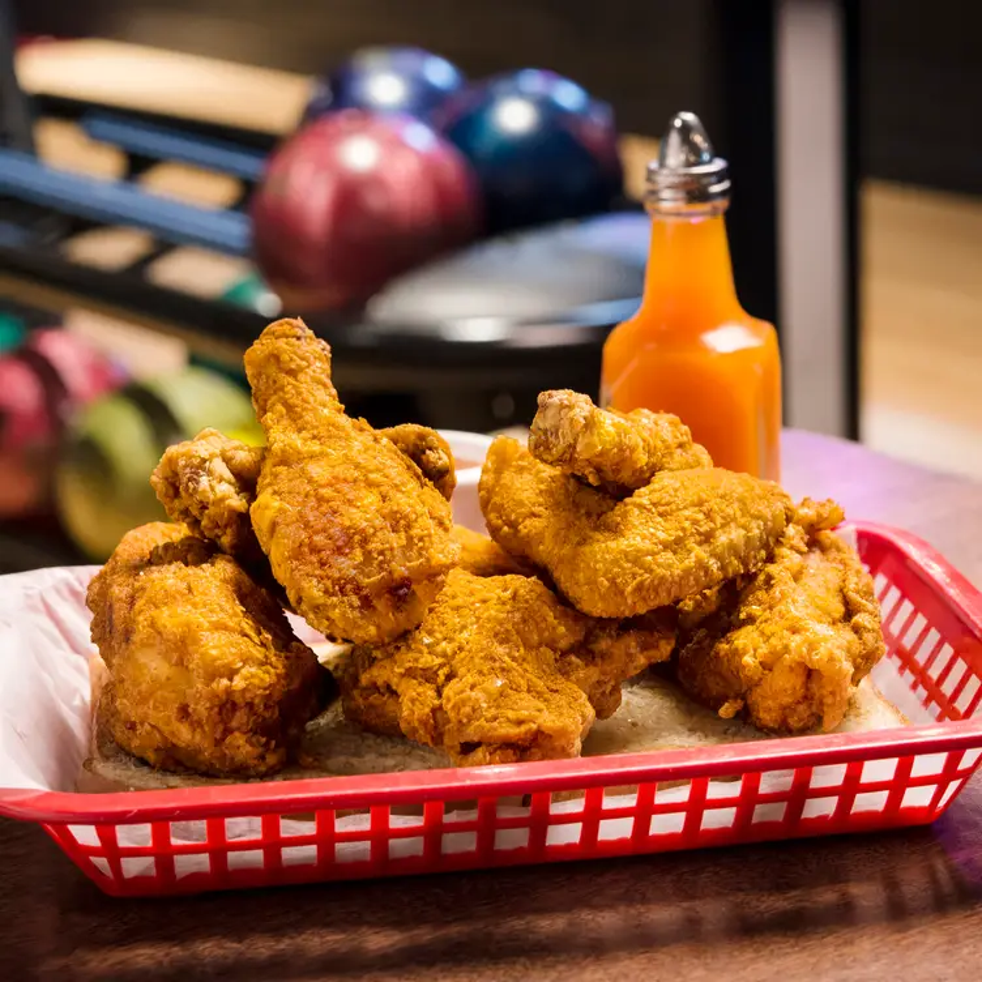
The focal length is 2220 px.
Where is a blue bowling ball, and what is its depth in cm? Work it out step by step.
Position in the image: (536, 148)
Endpoints: (453, 98), (617, 196)
Apparent size = sqrt((617 - 453)^2 + (196 - 98)^2) = 191 px
Physical size: about 20.1 cm
Depth = focal length * physical size / apparent size = 2220 * 20.1 / 191 = 233.6 cm
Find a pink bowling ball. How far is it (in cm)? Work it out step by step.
Position in the image: (358, 206)
Endpoints: (256, 253), (465, 162)
Apparent size = sqrt((465 - 256)^2 + (253 - 162)^2) = 228 px
Physical size: about 23.0 cm
Depth = focal length * physical size / apparent size = 2220 * 23.0 / 228 = 223.9 cm
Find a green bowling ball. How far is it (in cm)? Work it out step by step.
Position in the image: (136, 451)
Endpoints: (63, 519), (222, 378)
Apparent size = sqrt((222 - 63)^2 + (519 - 378)^2) = 213 px
Physical size: about 20.8 cm
Depth = focal length * physical size / apparent size = 2220 * 20.8 / 213 = 216.8 cm
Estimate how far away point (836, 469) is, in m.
1.712
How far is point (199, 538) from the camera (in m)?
1.294
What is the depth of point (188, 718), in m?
1.237
